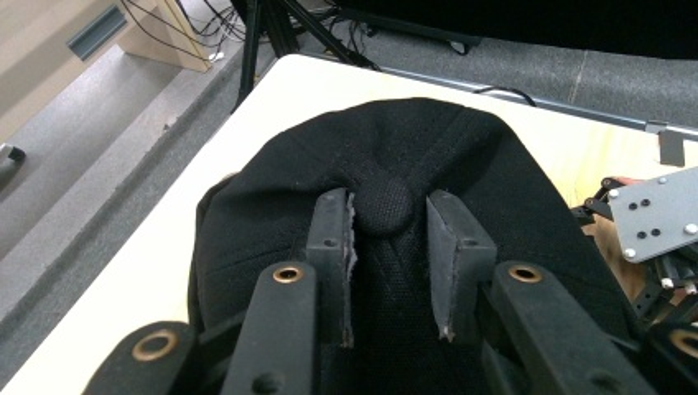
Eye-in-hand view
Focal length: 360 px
Between the spot at x=32, y=300 and the round button at x=384, y=204, the nearer to the camera turns out to be the round button at x=384, y=204.
Comparing how far the spot at x=507, y=180 and the spot at x=213, y=50 are from the camera, the nearer is the spot at x=507, y=180.
Between the spot at x=354, y=196 and the spot at x=20, y=270, the one that comes first in depth is the spot at x=354, y=196.
The distance separating the spot at x=188, y=17 and the round button at x=384, y=204 is roughly 1.766 m.
For the spot at x=369, y=112 versus the spot at x=188, y=17, closer to the camera is the spot at x=369, y=112.
The real-world distance between the spot at x=213, y=50 and the spot at x=354, y=196 is approximately 1.767 m.
The direct distance between the spot at x=32, y=300 and the spot at x=369, y=112 works out to 1.486 m.
